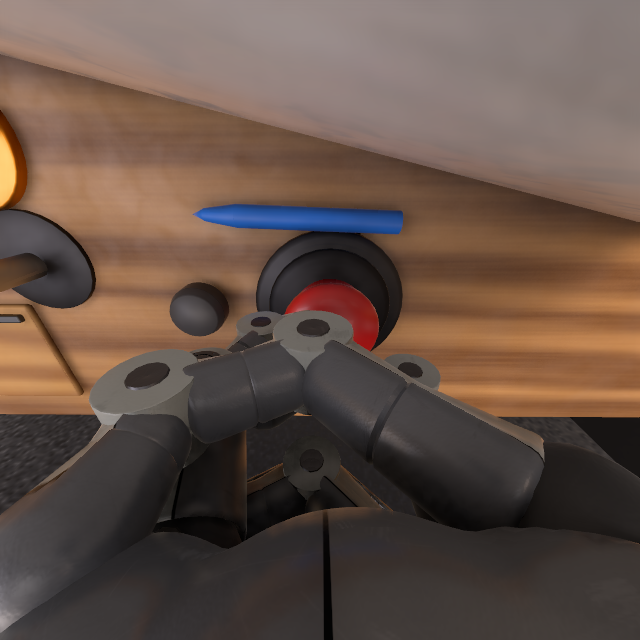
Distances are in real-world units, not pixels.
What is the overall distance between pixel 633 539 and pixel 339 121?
145 mm

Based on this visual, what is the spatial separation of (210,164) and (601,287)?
36.2 centimetres

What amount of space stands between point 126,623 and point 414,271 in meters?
0.246

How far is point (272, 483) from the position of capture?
0.095 m

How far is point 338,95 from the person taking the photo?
3.14 inches

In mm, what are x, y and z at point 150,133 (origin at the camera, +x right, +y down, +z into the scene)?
(-122, -135, 186)

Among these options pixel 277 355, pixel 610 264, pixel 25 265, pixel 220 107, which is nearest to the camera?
pixel 277 355

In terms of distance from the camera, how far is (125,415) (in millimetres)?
49

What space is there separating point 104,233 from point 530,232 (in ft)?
1.190

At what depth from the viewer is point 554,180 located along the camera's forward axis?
127mm

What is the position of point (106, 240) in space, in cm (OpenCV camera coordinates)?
(-18.5, -6.9, 22.3)

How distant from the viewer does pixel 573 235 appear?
8.64 inches

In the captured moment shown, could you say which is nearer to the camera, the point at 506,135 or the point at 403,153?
the point at 506,135

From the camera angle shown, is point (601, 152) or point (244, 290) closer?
point (601, 152)

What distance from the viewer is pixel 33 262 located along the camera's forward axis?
21.7 centimetres

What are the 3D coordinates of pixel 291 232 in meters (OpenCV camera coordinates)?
(-0.024, -0.074, 0.219)

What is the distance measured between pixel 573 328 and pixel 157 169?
409mm

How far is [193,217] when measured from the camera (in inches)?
8.42

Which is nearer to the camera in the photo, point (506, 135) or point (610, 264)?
point (506, 135)

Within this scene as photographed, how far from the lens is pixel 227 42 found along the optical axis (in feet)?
0.201

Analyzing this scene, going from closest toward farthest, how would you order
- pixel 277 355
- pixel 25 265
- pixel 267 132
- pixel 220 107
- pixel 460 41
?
pixel 460 41 → pixel 277 355 → pixel 220 107 → pixel 267 132 → pixel 25 265

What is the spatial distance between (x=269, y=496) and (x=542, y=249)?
280 mm

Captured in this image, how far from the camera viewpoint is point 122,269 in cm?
23.6
